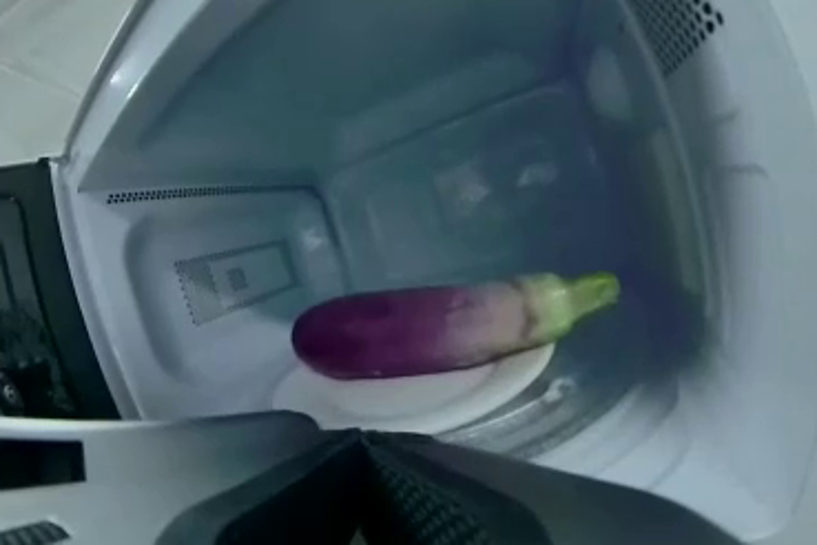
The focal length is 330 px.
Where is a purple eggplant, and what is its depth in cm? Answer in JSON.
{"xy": [419, 331], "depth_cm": 15.2}
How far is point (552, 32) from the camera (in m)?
0.153
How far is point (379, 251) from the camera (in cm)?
38.2
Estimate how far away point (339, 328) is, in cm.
17.3
